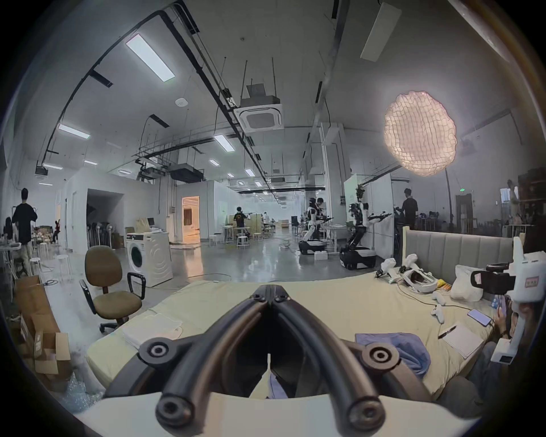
(1) distance from camera to point 257,264 in metres? No need to be exact. Leave out the unit.
Solution: 3.6
(2) I want to know how far point 345,237 is from the camera. Answer in metres. No need to be exact. Leave out the unit.
Solution: 4.5
(3) which of point 222,109 and point 393,198 does the camera see from farther away
Solution: point 222,109
(4) how far point 257,264 from point 345,237
Answer in metres. No need to be exact. Leave out the unit.
Solution: 2.7
(5) Work out how far point 154,203 is from the camera's viewpoint. Answer in metres. No need to be exact. Leave out the unit.
Solution: 6.2
(6) Is point 347,151 less than 10 m out from the lens? Return a boolean.
Solution: True
